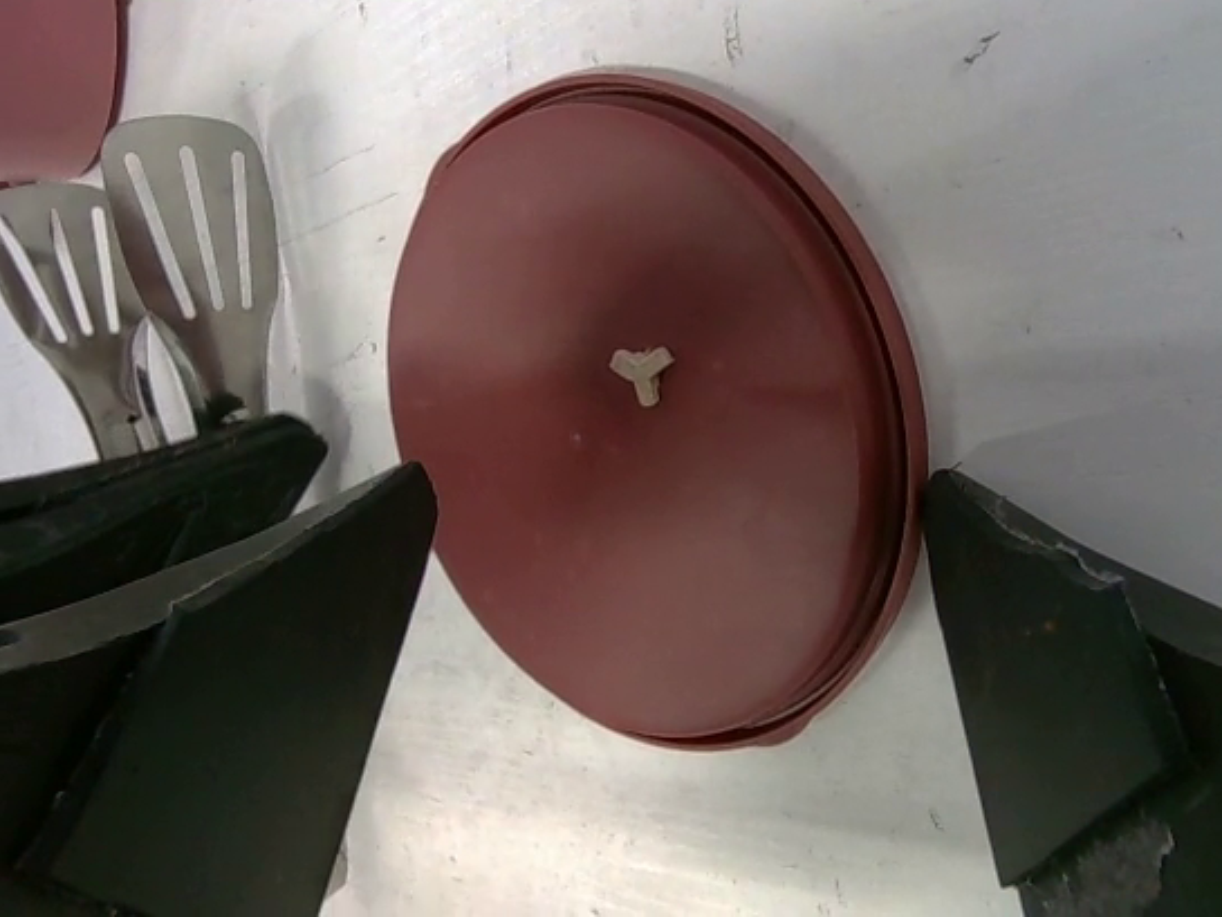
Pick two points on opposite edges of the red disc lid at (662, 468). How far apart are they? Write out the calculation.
Actual size ≈ 12.9 cm
Endpoints: (557, 100), (738, 732)
Size in pixels = √((738 - 557)² + (732 - 100)²) = 657 px
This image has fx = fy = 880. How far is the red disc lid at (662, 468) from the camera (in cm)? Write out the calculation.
Depth = focal length × actual size / size in pixels = 880 × 12.9 / 657 = 17.3 cm
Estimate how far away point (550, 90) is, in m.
0.179
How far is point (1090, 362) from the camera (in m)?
0.132
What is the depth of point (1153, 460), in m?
0.129
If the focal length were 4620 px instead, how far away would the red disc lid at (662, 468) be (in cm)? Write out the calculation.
Depth = focal length × actual size / size in pixels = 4620 × 12.9 / 657 = 90.7 cm
